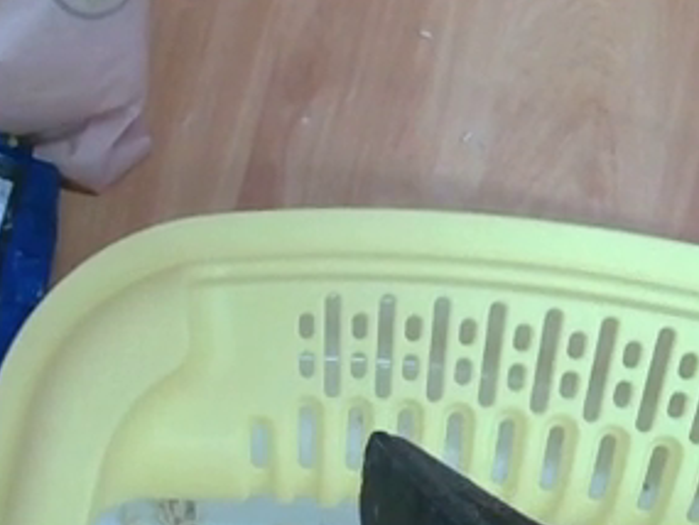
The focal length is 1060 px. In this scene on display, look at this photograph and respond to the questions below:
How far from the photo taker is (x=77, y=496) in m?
0.25

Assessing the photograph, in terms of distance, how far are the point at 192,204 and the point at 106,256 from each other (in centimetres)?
9.2

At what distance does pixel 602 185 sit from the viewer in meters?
0.38

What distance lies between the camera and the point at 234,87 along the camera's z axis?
1.226 feet

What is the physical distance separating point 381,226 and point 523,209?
0.354ft

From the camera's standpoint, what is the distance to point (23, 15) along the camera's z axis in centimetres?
29.6

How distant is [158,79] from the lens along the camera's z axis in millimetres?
372

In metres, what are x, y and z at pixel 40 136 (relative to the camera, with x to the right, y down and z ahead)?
(-0.103, -0.042, 0.344)

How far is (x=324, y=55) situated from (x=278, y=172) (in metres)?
0.04

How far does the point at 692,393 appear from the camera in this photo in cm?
27.5

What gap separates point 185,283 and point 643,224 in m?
0.18

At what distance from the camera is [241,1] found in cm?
37.8

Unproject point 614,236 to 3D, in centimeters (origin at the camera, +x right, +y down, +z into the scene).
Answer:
(6.4, -0.6, 28.5)

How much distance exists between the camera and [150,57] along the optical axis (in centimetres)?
37.3

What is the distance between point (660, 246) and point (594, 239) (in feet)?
0.05

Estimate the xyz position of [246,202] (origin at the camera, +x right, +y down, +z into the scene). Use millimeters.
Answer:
(-36, -21, 368)

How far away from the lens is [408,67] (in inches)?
14.93
